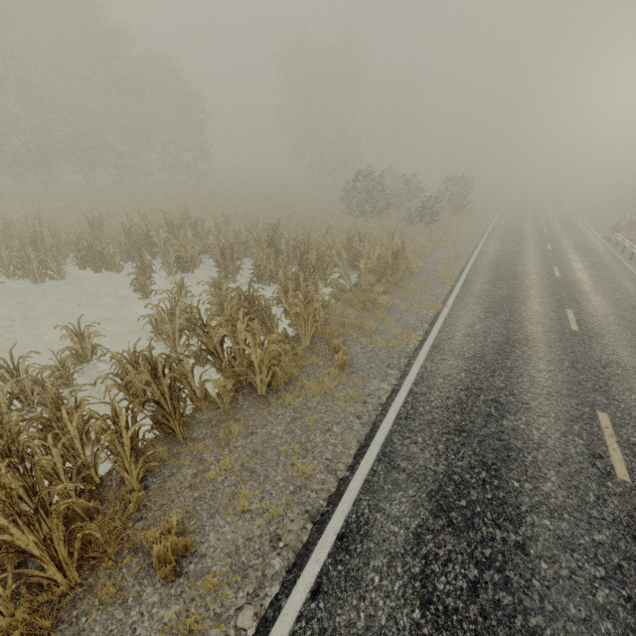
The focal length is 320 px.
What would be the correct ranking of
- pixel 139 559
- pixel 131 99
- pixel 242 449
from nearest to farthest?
pixel 139 559 < pixel 242 449 < pixel 131 99

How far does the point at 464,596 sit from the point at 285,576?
2069 mm

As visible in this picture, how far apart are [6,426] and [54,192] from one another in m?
30.4

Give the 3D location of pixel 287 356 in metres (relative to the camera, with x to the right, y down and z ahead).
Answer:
(-0.69, 0.87, 7.21)

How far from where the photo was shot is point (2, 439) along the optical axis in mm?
4953

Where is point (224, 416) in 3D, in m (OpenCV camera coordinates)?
(-1.81, 1.90, 6.12)

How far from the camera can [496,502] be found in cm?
462

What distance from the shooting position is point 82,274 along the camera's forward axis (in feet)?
43.1

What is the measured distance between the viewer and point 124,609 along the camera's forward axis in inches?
139

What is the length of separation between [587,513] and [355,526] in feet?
11.0

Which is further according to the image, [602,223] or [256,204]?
[602,223]

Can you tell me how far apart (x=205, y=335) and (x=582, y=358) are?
941cm

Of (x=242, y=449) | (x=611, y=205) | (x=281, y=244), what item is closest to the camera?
(x=242, y=449)

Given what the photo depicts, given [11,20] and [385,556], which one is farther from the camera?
[11,20]

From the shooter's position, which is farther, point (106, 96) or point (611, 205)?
point (611, 205)

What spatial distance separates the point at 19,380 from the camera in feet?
19.9

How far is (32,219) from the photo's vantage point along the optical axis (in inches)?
542

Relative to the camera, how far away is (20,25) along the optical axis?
24031mm

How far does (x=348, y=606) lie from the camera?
351 centimetres

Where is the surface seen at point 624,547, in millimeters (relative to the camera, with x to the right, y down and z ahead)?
(3996, 2985, 4145)

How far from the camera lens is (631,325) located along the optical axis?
10203 mm

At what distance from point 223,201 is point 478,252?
21.4 metres
